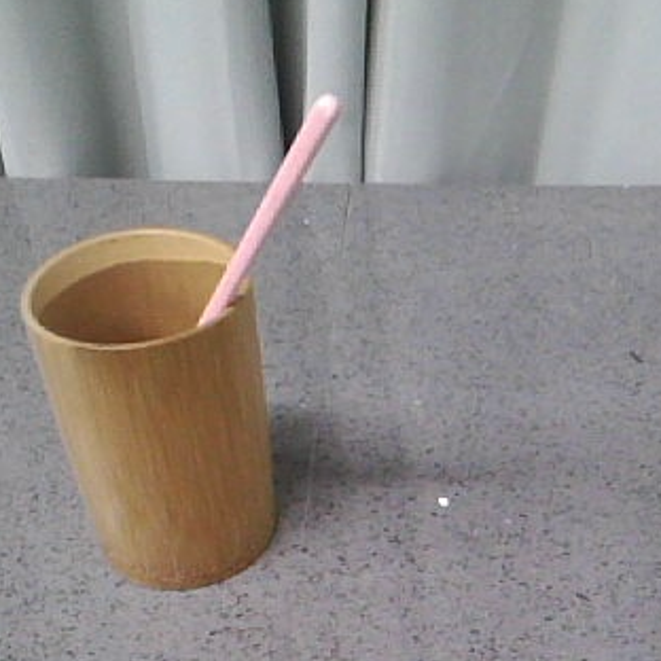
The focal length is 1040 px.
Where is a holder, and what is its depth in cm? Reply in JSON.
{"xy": [155, 437], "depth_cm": 38.1}
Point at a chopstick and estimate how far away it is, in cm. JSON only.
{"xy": [272, 208], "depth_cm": 33.3}
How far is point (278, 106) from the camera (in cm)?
69.0
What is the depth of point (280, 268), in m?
0.627
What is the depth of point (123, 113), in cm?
71.6
